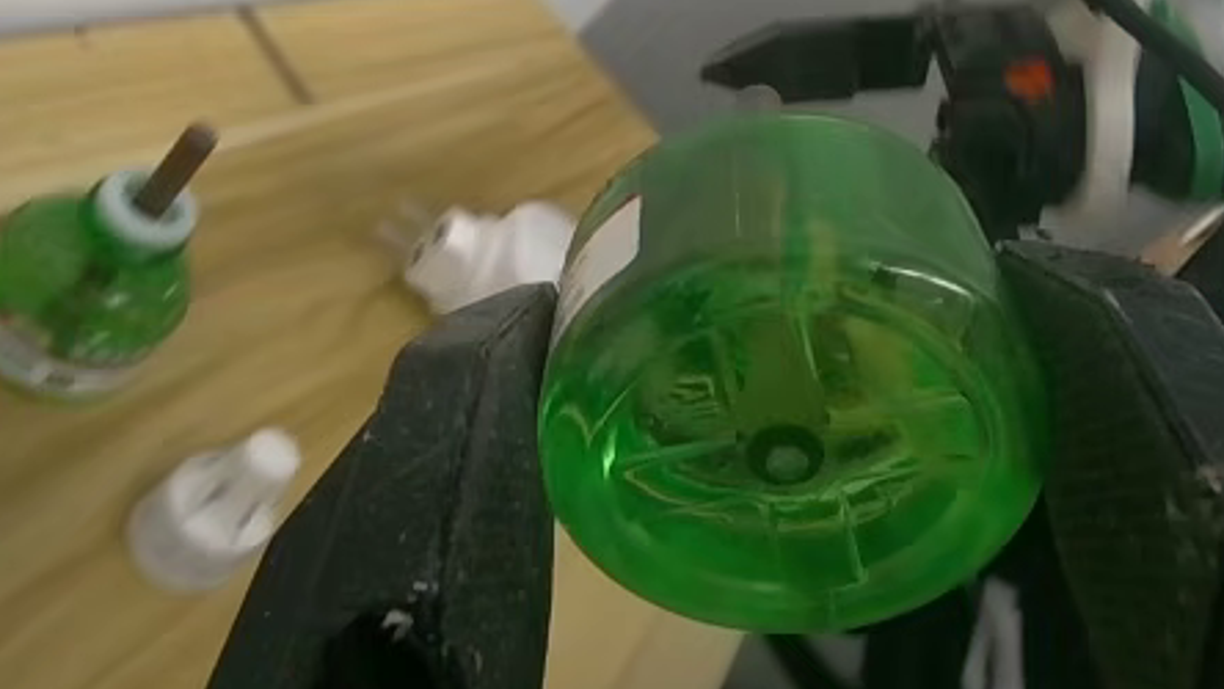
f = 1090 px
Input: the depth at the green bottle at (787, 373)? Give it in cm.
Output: 9.2 cm.
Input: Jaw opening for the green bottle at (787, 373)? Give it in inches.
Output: 1.6 in.
